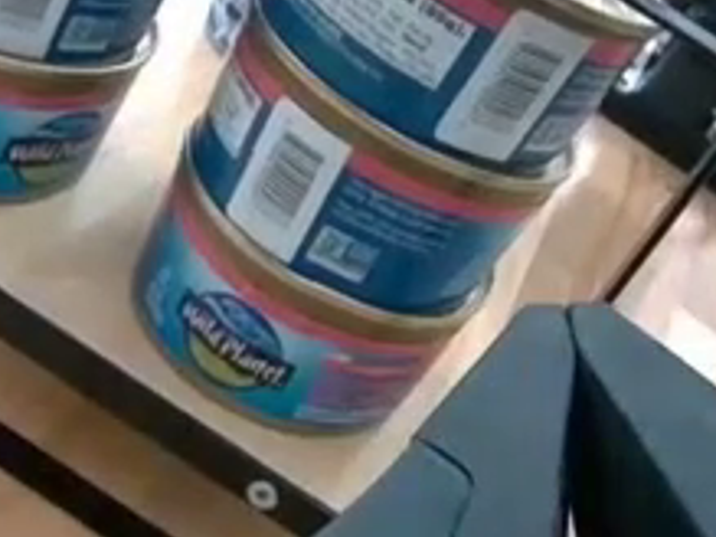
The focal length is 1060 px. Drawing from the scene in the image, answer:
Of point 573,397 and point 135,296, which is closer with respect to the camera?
point 573,397

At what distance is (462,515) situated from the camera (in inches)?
2.55

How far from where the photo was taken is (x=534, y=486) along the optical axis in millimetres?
68

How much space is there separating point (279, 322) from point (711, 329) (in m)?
0.356

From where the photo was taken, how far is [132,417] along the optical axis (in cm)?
25.1

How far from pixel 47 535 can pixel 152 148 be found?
0.114 meters

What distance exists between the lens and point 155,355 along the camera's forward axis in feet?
0.839

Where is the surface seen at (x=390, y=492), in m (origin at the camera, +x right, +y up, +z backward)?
(0.002, -0.014, -0.068)

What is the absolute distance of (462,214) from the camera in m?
0.222

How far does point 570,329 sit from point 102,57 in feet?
0.589

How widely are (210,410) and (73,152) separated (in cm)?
7.3

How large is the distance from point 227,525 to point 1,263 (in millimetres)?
89

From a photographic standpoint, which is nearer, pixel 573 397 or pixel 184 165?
pixel 573 397

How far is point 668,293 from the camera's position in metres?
0.541

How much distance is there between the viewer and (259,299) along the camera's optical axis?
0.773ft

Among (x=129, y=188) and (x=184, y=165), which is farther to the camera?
(x=129, y=188)

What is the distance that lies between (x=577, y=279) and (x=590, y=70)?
0.310 meters

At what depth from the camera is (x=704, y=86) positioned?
69.7 cm

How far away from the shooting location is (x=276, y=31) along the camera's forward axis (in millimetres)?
213

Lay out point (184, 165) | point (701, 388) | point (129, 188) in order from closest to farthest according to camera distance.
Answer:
point (701, 388), point (184, 165), point (129, 188)

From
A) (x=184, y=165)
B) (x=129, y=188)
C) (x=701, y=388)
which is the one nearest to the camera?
(x=701, y=388)

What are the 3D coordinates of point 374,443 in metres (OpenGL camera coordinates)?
(0.005, -0.043, -0.269)

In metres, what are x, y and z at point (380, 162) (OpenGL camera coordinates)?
(0.005, 0.021, -0.211)
